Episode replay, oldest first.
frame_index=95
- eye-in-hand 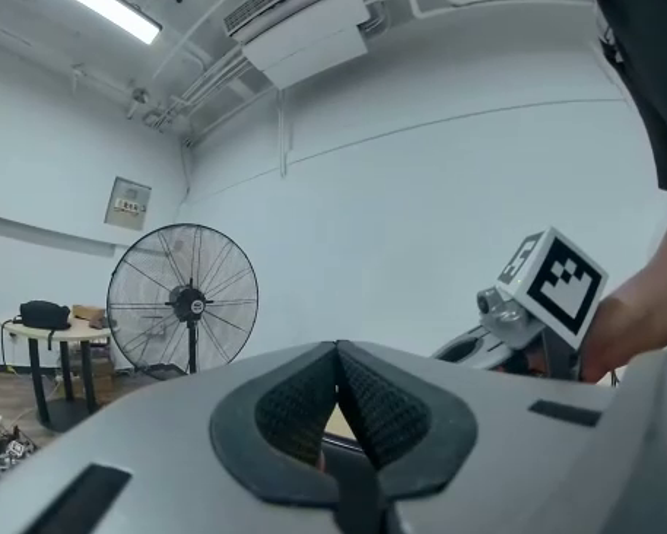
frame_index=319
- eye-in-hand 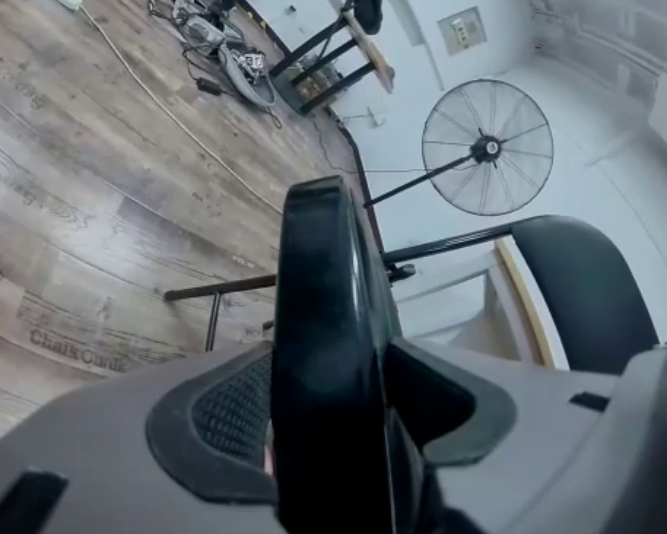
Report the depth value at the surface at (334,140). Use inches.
86.2 inches.

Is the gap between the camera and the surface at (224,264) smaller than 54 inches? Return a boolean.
True

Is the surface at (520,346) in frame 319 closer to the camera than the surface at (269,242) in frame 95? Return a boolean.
True

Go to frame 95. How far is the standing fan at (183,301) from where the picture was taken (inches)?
38.9 inches.

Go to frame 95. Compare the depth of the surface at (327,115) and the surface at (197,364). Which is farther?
The surface at (327,115).

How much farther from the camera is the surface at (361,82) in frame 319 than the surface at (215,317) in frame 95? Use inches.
40.3 inches.

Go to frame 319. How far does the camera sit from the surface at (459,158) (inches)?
44.1 inches.

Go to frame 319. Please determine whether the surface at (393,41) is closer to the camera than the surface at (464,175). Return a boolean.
False

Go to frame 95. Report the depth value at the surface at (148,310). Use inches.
35.0 inches.

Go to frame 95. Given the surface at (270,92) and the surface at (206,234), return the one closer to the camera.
The surface at (206,234).

